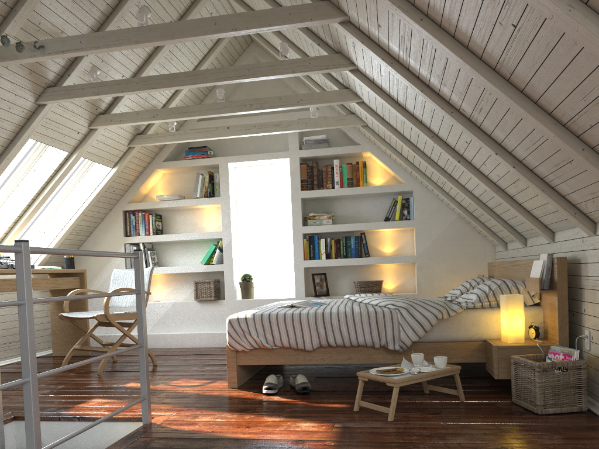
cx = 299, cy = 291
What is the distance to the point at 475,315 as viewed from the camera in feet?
9.41

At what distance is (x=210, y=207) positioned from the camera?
5.22m

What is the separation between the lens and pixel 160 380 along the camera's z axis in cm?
345

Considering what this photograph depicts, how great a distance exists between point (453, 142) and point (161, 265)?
3.42 m

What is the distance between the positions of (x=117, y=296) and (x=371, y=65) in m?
2.73

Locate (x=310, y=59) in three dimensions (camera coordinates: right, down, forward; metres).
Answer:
(0.07, -1.38, 3.05)

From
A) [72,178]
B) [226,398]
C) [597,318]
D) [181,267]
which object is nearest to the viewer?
[597,318]

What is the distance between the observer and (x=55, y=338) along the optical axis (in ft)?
15.8

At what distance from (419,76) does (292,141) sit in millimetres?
2551

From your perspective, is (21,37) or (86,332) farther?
(86,332)

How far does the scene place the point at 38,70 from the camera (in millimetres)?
3210

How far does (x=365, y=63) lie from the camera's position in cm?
284

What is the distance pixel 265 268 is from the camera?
5.31 metres

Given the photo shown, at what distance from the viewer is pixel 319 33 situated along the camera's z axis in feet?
9.88

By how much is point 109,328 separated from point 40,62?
9.08 feet

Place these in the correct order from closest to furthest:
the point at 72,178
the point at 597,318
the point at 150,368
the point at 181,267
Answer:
the point at 597,318 → the point at 150,368 → the point at 72,178 → the point at 181,267

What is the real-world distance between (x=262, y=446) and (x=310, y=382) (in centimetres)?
118

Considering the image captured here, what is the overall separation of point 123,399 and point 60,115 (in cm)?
211

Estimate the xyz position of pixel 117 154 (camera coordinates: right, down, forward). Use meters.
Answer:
(-1.61, -1.21, 4.54)

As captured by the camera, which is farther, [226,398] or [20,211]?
[20,211]

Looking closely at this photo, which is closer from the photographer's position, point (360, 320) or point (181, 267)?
point (360, 320)

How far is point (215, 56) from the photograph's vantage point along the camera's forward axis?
4502 millimetres

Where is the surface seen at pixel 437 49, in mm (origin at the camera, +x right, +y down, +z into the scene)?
(535, -940, 1997)
